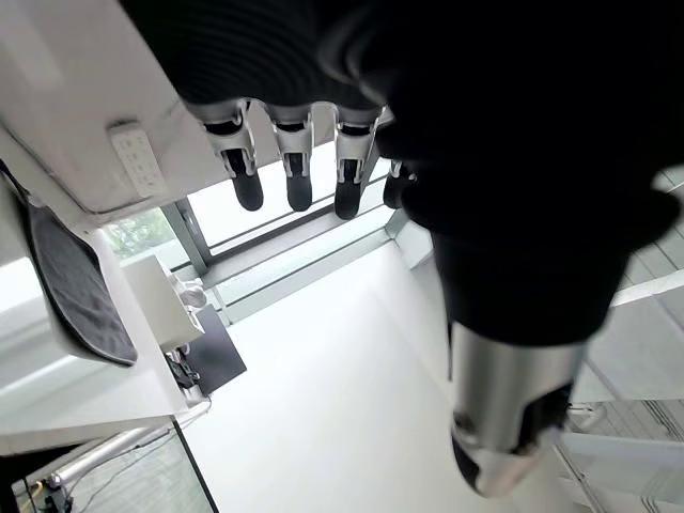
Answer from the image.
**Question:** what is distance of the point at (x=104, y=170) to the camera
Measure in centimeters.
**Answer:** 76.4 cm

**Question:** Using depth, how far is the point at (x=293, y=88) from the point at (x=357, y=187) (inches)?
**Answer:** 3.9 in

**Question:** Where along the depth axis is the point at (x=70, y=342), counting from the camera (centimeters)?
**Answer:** 41.5 cm

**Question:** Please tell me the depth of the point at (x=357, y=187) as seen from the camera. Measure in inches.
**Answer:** 6.9 in

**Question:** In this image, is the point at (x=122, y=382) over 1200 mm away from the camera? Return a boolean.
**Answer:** False

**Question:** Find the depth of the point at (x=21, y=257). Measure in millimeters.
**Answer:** 406 mm

